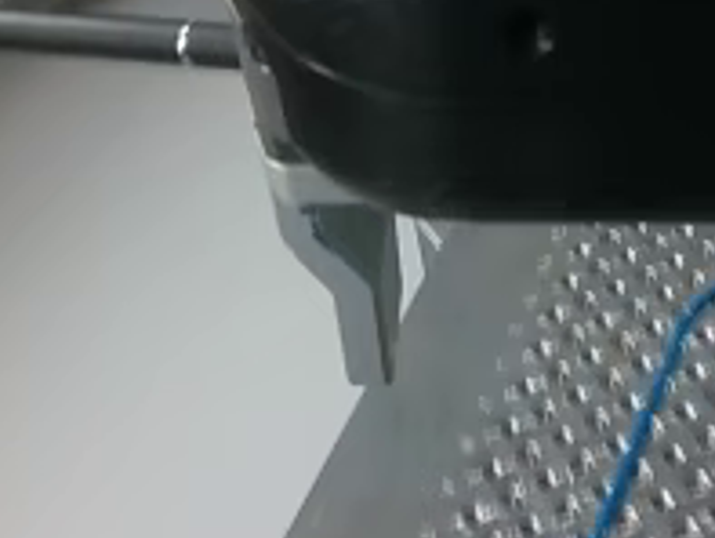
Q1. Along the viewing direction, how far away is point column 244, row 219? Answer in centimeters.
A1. Approximately 170.9 centimeters.

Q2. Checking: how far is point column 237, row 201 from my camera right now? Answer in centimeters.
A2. Approximately 174.3 centimeters.

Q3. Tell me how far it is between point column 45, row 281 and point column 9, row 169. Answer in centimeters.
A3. Approximately 33.6 centimeters.

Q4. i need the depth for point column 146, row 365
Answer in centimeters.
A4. Approximately 151.8 centimeters.

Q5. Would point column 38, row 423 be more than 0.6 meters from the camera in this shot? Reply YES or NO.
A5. YES.

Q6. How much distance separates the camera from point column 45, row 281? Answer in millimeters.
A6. Approximately 1695 millimeters.

